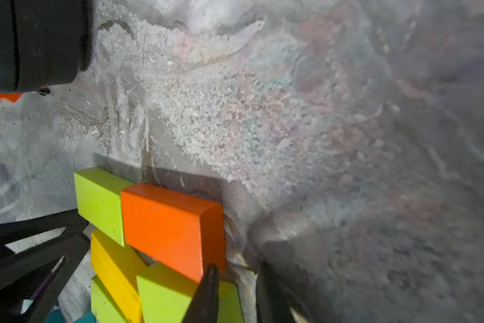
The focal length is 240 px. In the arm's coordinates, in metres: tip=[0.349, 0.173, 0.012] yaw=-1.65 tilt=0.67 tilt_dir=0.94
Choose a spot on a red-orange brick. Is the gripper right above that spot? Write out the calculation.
Red-orange brick: pixel (171, 225)
Spot straight below the gripper: (249, 269)
Offset right in the image ~ -0.029 m
Offset up in the image ~ 0.017 m
Image right, in the arm's axes = (cos(yaw), sin(yaw)) = (cos(-1.65), sin(-1.65)) = (-0.079, -0.997)
Image up, in the arm's axes = (-sin(yaw), cos(yaw)) = (0.997, -0.079)
Move = offset right * image right + offset up * image up = -0.029 * (-0.079, -0.997) + 0.017 * (0.997, -0.079) = (0.019, 0.028) m
Target = tip + move = (0.349, 0.173) + (0.019, 0.028) = (0.368, 0.201) m
Distance to move = sqrt(0.019**2 + 0.028**2) = 0.034 m
Lined up (within 0.02 m)? 0.034 >= 0.02, so no
